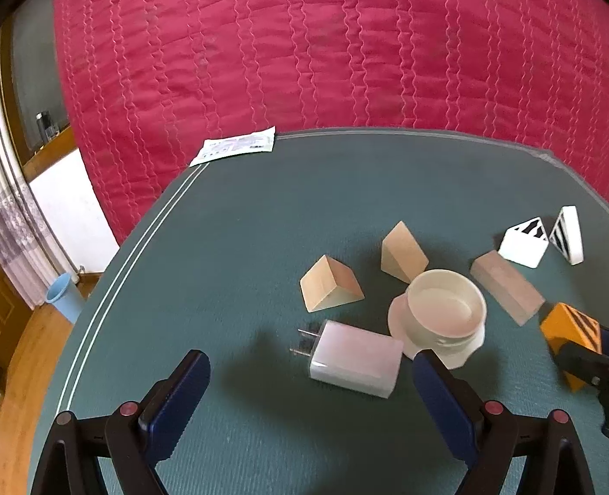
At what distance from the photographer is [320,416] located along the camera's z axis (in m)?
0.119

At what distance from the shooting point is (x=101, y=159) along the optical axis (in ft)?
1.811

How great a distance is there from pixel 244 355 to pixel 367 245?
0.128 m

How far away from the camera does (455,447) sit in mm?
54

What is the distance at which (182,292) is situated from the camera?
0.201 metres

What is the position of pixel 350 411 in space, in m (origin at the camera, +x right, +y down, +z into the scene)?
(0.024, 0.085, 0.119)

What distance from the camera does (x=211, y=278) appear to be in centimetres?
21.1

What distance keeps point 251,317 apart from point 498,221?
25.3 cm

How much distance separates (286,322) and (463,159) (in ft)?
1.180

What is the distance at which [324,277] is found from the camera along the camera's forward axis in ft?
0.564

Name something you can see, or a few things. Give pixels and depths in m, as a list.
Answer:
- paper leaflet [238, 145]: 0.448 m
- red quilted bed [333, 49]: 0.410 m
- saucer [400, 324]: 0.150 m
- white plug adapter [355, 364]: 0.118 m
- wooden block [507, 286]: 0.147 m

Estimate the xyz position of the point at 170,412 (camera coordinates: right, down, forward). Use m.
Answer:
(-0.044, 0.051, 0.066)

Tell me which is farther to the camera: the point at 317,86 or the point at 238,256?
the point at 317,86

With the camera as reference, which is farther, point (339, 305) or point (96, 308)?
point (96, 308)

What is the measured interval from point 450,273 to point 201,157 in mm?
439

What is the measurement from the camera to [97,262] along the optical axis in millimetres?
1249

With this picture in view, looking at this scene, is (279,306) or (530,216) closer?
(279,306)

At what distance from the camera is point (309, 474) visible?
3.76 inches
